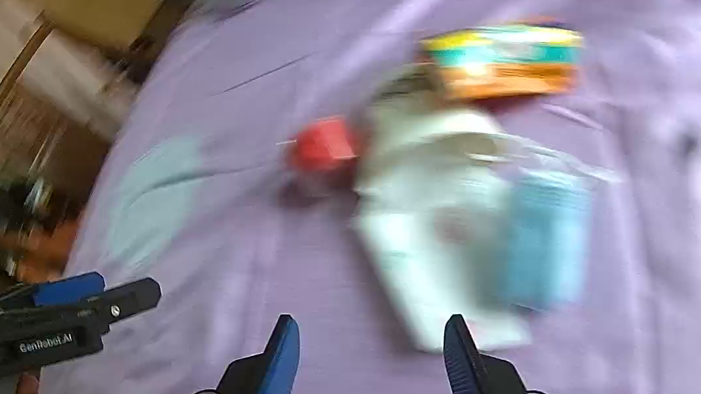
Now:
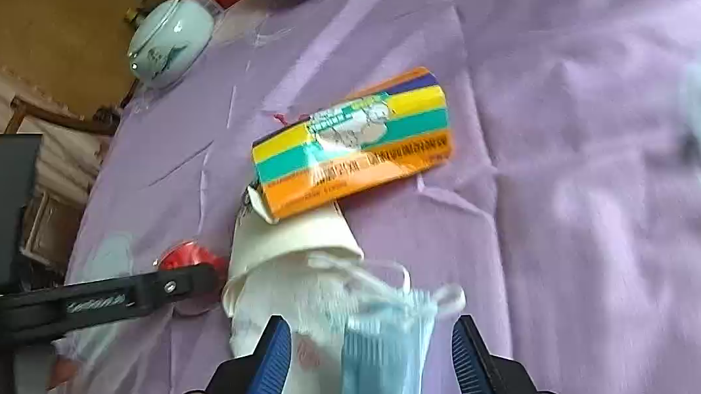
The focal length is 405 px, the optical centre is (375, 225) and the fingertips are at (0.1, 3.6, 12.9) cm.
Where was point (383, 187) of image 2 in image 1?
[521, 97]
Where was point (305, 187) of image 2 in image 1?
[477, 78]
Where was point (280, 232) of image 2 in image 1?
[438, 116]
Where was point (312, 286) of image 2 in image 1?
[459, 172]
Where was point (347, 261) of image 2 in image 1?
[496, 150]
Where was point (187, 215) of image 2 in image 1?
[284, 115]
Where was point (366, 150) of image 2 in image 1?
[524, 63]
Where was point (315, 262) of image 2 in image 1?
[468, 148]
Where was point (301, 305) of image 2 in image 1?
[448, 187]
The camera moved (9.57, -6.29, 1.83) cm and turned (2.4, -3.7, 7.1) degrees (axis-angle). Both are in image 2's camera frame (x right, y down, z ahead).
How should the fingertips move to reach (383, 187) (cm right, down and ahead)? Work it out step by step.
Match in image 1: (521, 97)
Lens distortion: large, but it mostly cancels out here
Without the rotation = (521, 97) rotated by (-2.4, 3.7, -7.1) degrees = (533, 94)
Shift in x = 533 - 383 = 150 px
Pixels from centre = 533 - 375 = 158 px
Depth = (focal length * move right - pixels from centre * move ahead) / shift = (405 * 9.57 - 158 * 1.83) / 150 = (3875.85 - 289.14) / 150 = 3586.71 / 150 = 23.9 cm
Right of the camera = (x - centre x) * depth / focal length = (383 - 375) * 23.9 / 405 = 0.5 cm
Down from the camera = (y - centre y) * depth / focal length = (187 - 225) * 23.9 / 405 = -2.2 cm
Offset = (right, down, depth) - fingertips = (0.5, -2.2, 23.9) - (0.1, 3.6, 12.9) = (0.4, -5.8, 11.0) cm
If I closed now, would that point be between the fingertips? no
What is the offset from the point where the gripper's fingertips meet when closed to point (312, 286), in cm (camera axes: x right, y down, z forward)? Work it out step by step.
Match in image 1: (459, 172)
Lens distortion: small
Without the rotation = (459, 172) rotated by (-2.4, 3.7, -7.1) degrees = (480, 177)
Shift in x = 480 - 312 = 168 px
Pixels from centre = 480 - 375 = 105 px
Depth = (focal length * move right - pixels from centre * move ahead) / shift = (405 * 9.57 - 105 * 1.83) / 168 = (3875.85 - 192.15) / 168 = 3683.7 / 168 = 21.9 cm
Right of the camera = (x - centre x) * depth / focal length = (312 - 375) * 21.9 / 405 = -3.4 cm
Down from the camera = (y - centre y) * depth / focal length = (286 - 225) * 21.9 / 405 = 3.3 cm
Offset = (right, down, depth) - fingertips = (-3.4, 3.3, 21.9) - (0.1, 3.6, 12.9) = (-3.5, -0.3, 9.0) cm
If I closed now, would that point be between the fingertips? no
